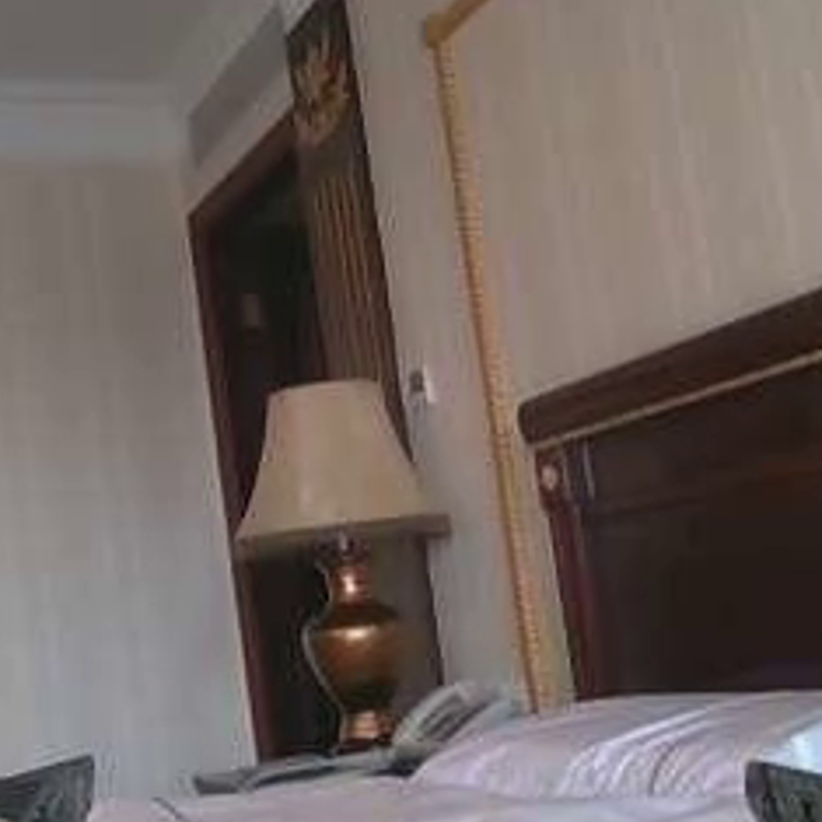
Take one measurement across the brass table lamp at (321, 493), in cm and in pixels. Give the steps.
Actual size ≈ 57.5 cm
Edge pixels: (274, 397), (400, 654)
Apparent size = √((400 - 274)² + (654 - 397)²) = 286 px
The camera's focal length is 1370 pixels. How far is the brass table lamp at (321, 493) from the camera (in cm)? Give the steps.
Depth = focal length × actual size / apparent size = 1370 × 57.5 / 286 = 275.4 cm
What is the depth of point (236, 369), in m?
4.006
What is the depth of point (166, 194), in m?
4.149
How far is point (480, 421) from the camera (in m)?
2.676
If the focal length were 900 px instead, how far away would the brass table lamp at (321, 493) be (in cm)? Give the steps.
Depth = focal length × actual size / apparent size = 900 × 57.5 / 286 = 180.9 cm
